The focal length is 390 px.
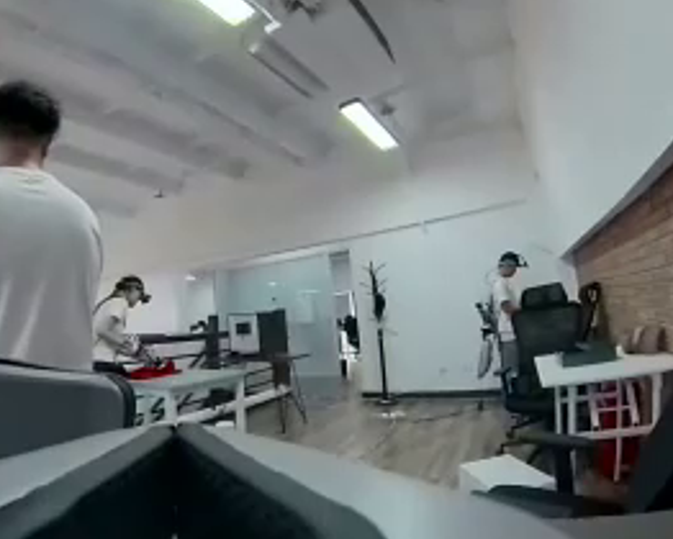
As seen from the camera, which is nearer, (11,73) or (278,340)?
(11,73)

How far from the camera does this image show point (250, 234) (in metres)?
5.82

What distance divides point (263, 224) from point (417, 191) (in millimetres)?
2242

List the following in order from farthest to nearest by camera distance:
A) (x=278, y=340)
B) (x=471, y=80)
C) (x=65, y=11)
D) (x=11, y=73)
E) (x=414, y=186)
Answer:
(x=414, y=186), (x=278, y=340), (x=471, y=80), (x=11, y=73), (x=65, y=11)

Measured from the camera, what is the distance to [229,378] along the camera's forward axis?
259.8 cm

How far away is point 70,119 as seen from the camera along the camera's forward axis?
3314 millimetres

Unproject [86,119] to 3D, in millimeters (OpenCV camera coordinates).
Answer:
(-2669, -1704, 3453)

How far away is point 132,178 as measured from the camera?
4.72 metres

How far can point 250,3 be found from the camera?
1898 mm

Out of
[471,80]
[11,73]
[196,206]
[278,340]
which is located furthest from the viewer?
[196,206]

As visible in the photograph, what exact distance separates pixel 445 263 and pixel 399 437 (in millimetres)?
2213

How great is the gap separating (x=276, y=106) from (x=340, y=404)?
3.71 m

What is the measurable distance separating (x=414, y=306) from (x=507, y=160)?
6.714ft

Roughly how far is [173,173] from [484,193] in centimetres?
422.8

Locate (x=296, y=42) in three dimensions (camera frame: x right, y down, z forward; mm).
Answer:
(-172, -1458, 2304)

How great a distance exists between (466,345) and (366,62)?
3343 millimetres

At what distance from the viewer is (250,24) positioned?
2.19 metres

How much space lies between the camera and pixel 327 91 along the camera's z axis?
303.0 centimetres

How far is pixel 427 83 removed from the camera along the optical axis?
3.84m

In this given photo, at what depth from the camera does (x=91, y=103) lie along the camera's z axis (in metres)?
3.40

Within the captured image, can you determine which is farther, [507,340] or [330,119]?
[330,119]

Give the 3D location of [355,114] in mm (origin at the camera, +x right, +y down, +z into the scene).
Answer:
(232, -1409, 3537)

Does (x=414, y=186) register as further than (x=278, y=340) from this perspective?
Yes
